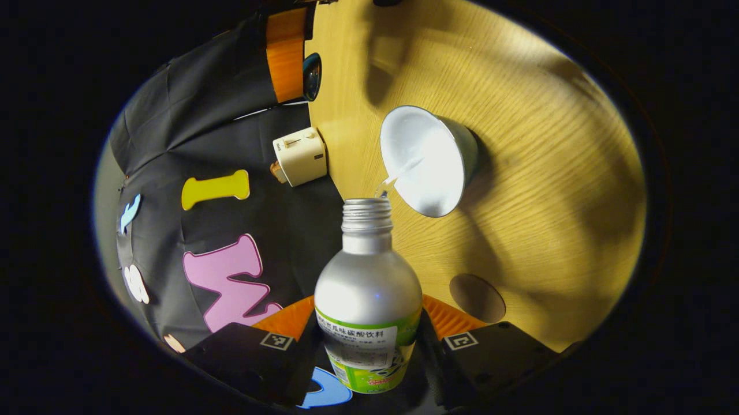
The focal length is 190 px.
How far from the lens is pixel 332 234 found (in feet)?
2.025

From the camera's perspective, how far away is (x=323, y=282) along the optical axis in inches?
3.68

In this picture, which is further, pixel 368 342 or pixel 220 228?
pixel 220 228

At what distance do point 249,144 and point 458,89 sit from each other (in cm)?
93.9

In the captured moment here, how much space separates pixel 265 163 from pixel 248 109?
378 mm

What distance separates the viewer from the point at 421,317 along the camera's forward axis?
9.6cm

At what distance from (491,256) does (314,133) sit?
695 mm

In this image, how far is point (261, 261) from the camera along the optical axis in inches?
19.28

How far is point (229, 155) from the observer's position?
680 millimetres

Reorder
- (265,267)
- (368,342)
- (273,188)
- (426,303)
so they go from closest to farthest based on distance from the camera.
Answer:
(368,342) → (426,303) → (265,267) → (273,188)

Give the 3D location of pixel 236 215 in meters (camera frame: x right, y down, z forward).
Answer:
(-0.480, 0.018, 0.546)

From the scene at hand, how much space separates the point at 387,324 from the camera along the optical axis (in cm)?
7.6

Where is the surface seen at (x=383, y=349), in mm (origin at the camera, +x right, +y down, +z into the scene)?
(8, 88, 75)

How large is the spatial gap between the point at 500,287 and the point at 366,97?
373mm

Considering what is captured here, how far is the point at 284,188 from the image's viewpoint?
26.30 inches

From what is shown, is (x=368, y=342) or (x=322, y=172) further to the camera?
(x=322, y=172)

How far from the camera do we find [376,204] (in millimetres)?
98

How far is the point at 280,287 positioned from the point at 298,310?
1.515 ft

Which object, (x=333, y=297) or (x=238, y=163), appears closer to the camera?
(x=333, y=297)

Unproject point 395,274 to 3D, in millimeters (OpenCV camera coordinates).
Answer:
(14, 37, 89)

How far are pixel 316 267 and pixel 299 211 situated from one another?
9.26 inches

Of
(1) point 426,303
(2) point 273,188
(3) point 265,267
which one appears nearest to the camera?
(1) point 426,303

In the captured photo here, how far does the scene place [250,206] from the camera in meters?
0.585
